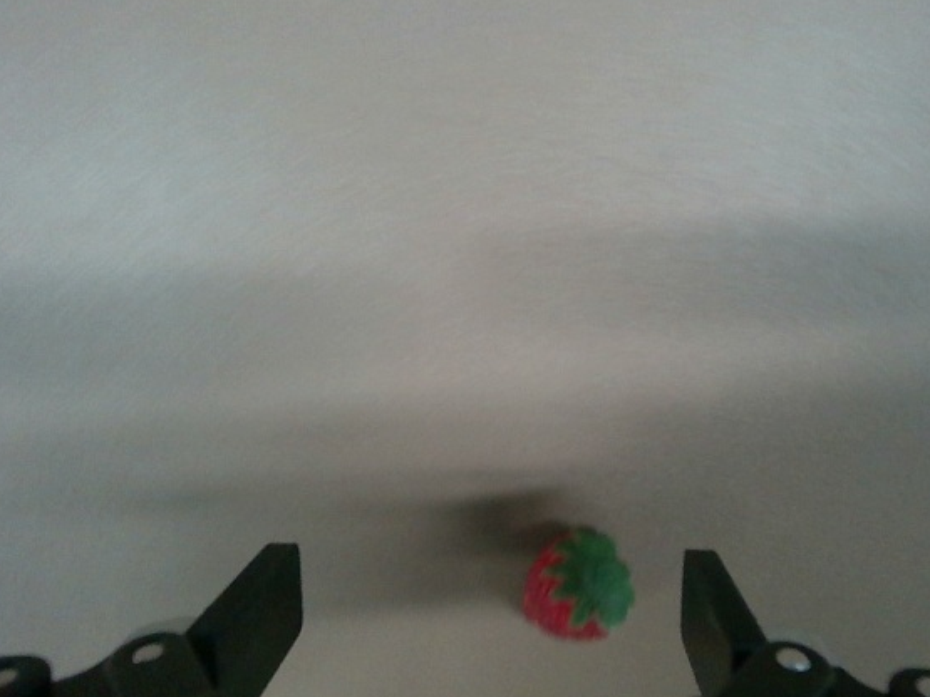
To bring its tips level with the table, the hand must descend 3.6 cm.
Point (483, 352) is 0.0 cm above the table.
